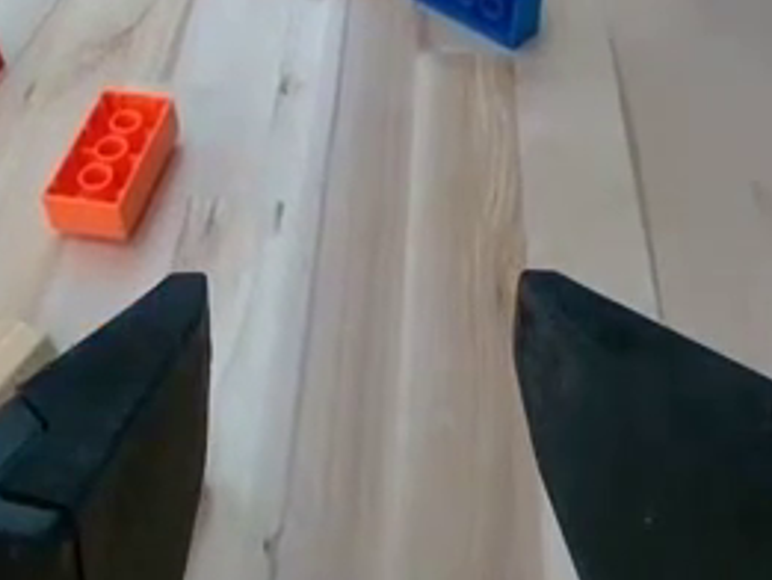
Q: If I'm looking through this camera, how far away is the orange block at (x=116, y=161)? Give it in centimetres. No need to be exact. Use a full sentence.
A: The range from the camera to the orange block at (x=116, y=161) is 37 centimetres.
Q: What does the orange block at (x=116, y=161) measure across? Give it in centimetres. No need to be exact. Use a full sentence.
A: The span of the orange block at (x=116, y=161) from edge to edge is 4 centimetres.
